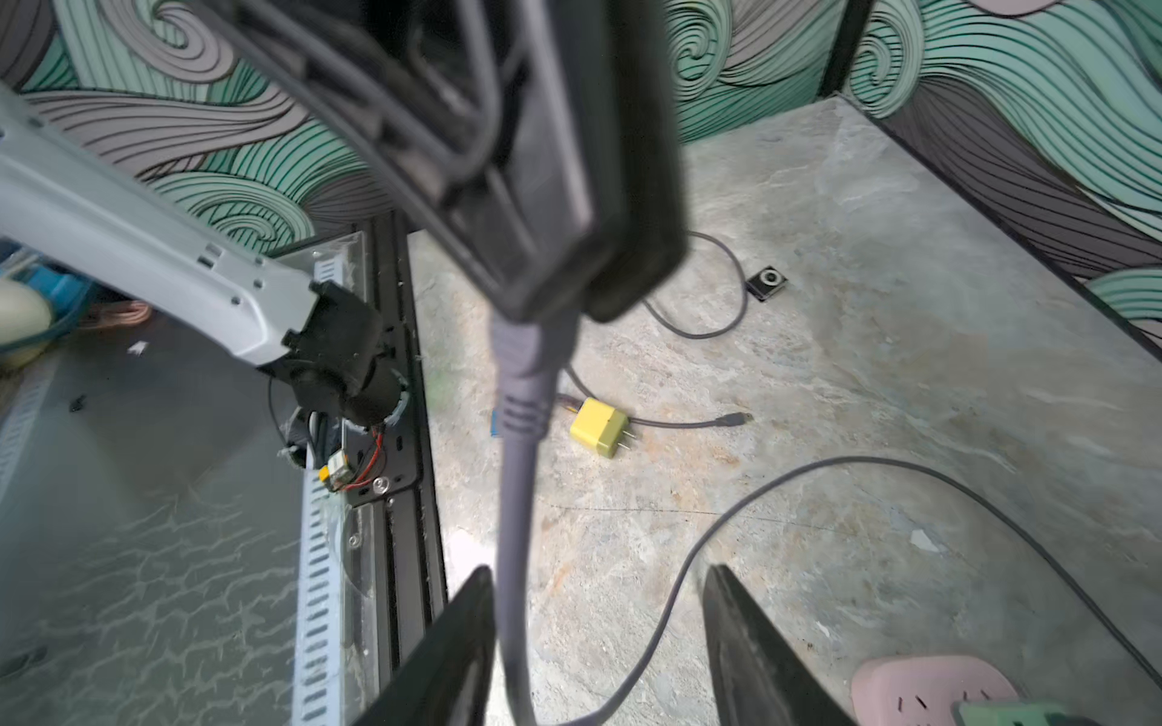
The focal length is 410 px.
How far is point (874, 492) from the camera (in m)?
0.37
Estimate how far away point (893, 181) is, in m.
0.56
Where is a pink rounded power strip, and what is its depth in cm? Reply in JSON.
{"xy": [905, 691], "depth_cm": 27.7}
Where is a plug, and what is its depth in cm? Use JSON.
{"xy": [599, 425], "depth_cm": 39.9}
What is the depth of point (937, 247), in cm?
49.8
